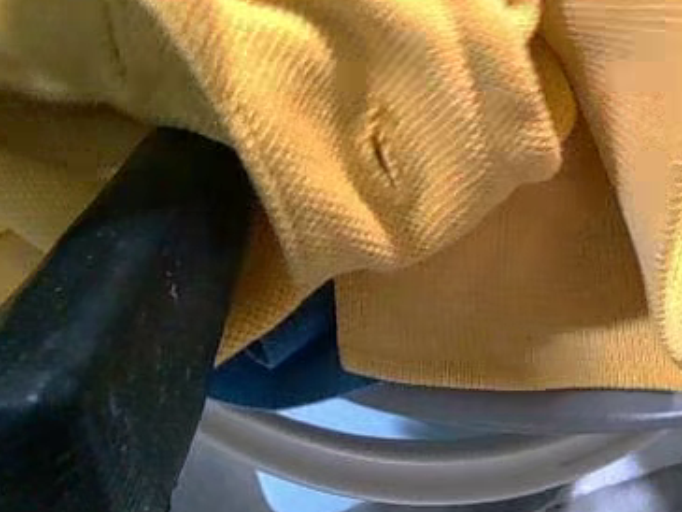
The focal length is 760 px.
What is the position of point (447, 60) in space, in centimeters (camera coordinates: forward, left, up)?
(6.9, -1.0, 1.9)

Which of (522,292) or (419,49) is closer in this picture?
(419,49)

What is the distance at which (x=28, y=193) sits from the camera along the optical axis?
0.317 feet

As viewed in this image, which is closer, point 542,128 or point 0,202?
point 542,128

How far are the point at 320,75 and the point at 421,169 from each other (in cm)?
1.4

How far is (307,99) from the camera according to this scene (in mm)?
72

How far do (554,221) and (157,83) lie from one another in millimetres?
60

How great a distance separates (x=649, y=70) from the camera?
77 mm

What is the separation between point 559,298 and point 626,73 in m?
0.047

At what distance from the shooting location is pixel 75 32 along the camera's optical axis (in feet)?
0.242

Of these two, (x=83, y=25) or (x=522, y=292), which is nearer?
(x=83, y=25)

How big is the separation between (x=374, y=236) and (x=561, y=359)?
5.7 centimetres

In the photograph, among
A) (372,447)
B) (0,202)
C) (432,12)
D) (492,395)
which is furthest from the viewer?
(372,447)

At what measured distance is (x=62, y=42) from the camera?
7.5cm

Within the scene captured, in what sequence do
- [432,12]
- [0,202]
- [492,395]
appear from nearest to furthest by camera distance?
1. [432,12]
2. [0,202]
3. [492,395]

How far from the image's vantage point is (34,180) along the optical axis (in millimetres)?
96

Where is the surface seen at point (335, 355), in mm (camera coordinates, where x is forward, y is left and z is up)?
(128, 1, -16)

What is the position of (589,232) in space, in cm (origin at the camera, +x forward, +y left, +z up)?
(10.9, -3.7, 0.3)

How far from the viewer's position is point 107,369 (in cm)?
6.5

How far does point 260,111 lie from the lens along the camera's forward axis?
0.229 ft

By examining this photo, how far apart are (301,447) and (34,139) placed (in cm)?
13.3

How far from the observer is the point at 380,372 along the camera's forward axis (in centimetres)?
12.5

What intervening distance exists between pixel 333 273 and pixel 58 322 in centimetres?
2.8
